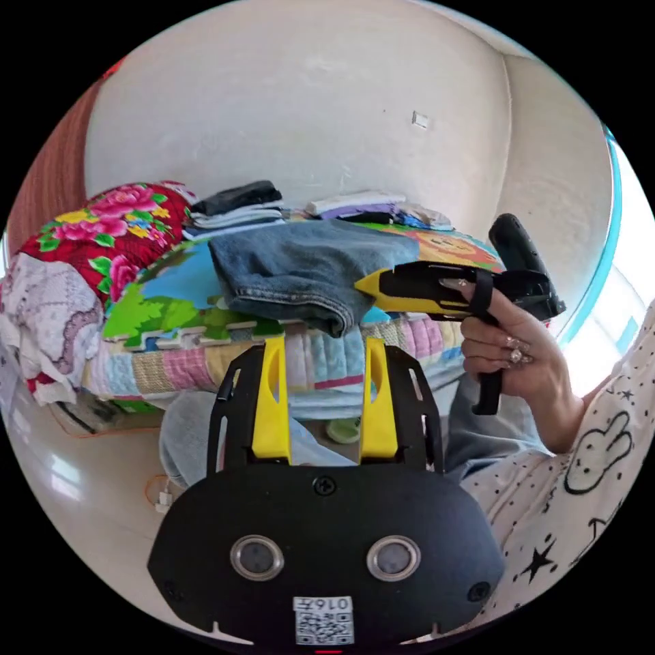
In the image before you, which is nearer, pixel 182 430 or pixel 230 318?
pixel 182 430

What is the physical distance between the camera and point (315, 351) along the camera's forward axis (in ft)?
0.994

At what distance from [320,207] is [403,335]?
0.773m

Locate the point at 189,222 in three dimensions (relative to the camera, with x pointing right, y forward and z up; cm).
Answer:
(-58.2, 58.5, 46.6)

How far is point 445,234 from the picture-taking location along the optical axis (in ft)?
2.911

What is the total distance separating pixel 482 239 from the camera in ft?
4.951

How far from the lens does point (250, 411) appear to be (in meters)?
0.073

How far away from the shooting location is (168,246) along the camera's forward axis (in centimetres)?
48.7

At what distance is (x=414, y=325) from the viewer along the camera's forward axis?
1.123 ft

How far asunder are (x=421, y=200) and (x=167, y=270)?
162.2 cm

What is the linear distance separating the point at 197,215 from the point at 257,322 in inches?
25.96

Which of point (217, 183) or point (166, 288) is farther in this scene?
point (217, 183)

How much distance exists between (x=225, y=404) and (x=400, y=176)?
1565 millimetres

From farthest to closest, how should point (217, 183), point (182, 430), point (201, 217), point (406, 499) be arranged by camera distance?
1. point (217, 183)
2. point (201, 217)
3. point (182, 430)
4. point (406, 499)

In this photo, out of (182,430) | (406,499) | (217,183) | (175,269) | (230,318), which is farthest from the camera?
(217,183)

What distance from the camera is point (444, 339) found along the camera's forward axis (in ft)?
1.144

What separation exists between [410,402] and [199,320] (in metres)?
0.334

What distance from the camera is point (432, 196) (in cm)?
114.7

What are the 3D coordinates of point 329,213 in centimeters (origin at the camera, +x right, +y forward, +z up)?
(-0.7, 81.0, 57.5)

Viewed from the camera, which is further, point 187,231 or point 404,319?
point 187,231

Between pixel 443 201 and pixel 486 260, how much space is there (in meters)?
1.010

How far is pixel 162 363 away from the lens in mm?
247

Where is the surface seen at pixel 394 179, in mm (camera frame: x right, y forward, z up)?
(443, 1030, 1071)
